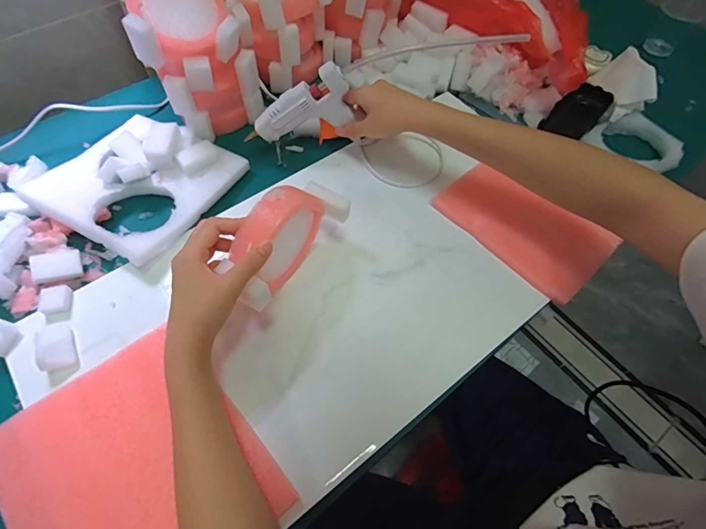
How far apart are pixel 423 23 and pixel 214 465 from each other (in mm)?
609

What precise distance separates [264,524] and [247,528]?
0.055 ft

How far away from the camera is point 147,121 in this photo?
20.88 inches

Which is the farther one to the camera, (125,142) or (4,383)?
(125,142)

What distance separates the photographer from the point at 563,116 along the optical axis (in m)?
0.57

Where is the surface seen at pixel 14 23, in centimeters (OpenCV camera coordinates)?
(-46.1, -32.8, 55.2)

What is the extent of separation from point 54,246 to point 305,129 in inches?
12.31

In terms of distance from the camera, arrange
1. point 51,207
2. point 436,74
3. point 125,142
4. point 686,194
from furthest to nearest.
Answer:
point 436,74, point 125,142, point 51,207, point 686,194

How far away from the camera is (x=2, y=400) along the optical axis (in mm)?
359

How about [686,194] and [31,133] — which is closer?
[686,194]

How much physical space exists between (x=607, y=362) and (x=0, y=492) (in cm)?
131.4

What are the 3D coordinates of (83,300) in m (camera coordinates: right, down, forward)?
(-0.267, 0.036, 0.401)

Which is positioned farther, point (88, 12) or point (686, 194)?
point (88, 12)

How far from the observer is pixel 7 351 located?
1.222 ft

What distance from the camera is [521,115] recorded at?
56.1cm

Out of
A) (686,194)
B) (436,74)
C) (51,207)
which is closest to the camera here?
(686,194)

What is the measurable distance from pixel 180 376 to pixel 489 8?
0.56m

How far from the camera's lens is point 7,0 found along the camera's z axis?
21.03 inches

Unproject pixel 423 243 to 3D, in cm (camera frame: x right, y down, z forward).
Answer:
(7.8, -2.4, 44.5)

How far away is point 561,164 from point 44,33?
70.4 centimetres

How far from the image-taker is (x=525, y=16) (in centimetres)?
51.0

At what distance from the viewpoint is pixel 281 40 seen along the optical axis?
0.51 m

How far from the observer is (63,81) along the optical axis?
24.48 inches
